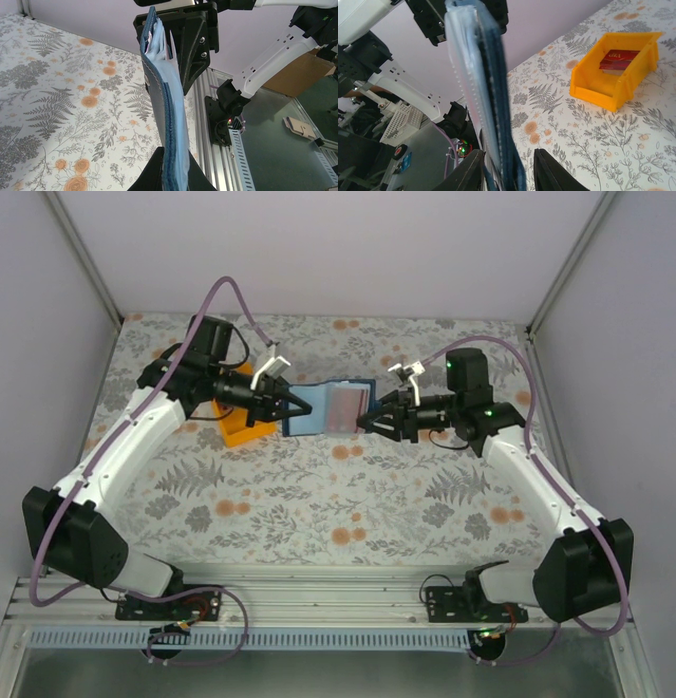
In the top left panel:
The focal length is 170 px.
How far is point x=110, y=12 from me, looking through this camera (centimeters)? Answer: 66.5 centimeters
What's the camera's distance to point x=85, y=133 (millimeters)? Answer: 405 millimeters
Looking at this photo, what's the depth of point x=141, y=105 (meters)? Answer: 0.524 meters
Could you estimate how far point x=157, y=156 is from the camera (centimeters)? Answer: 8.1 centimeters
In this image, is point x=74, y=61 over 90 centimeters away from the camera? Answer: Nope
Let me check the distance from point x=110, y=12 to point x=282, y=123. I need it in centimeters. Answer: 82.8 centimeters
